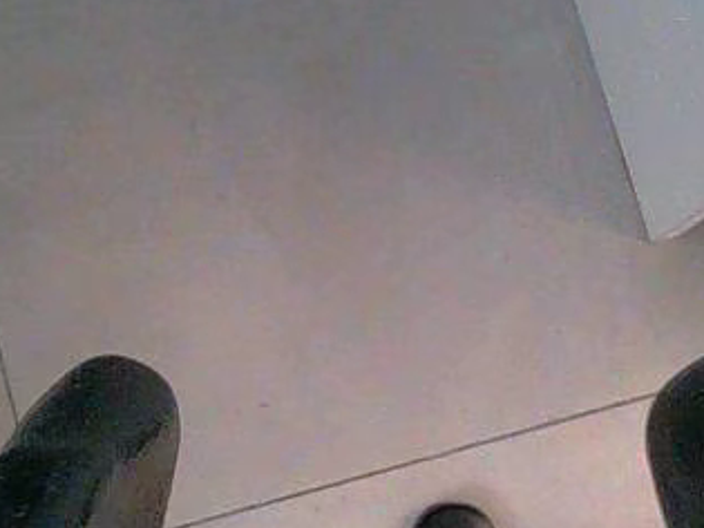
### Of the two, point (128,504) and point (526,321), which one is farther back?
point (526,321)

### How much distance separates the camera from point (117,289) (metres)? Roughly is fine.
about 0.64 m

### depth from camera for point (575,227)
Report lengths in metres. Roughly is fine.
about 0.63 m

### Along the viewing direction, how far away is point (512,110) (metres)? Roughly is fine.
about 0.64 m

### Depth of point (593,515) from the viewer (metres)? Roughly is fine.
about 0.59 m

